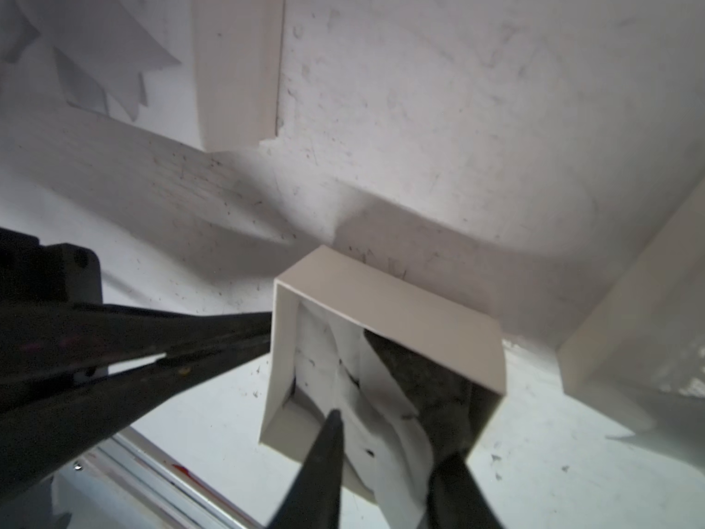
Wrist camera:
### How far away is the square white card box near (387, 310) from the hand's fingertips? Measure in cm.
3.3 centimeters.

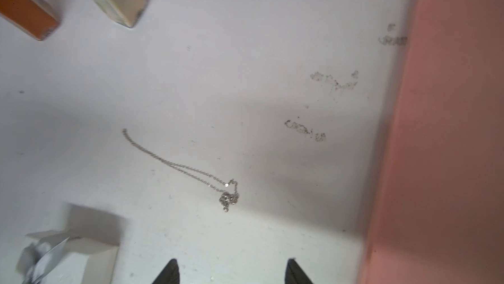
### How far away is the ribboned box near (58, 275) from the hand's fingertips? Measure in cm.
16.6 centimeters.

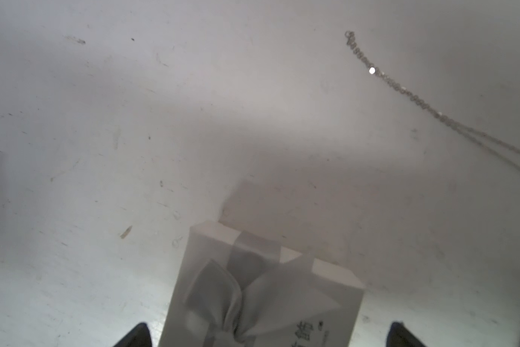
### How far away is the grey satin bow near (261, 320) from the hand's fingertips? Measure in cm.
0.7 centimeters.

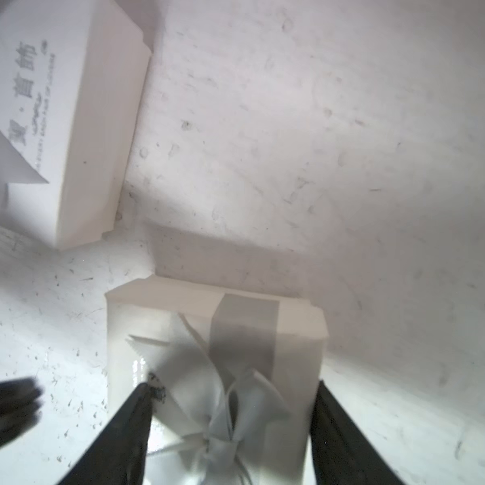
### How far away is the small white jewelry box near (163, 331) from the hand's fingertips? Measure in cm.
3.3 centimeters.

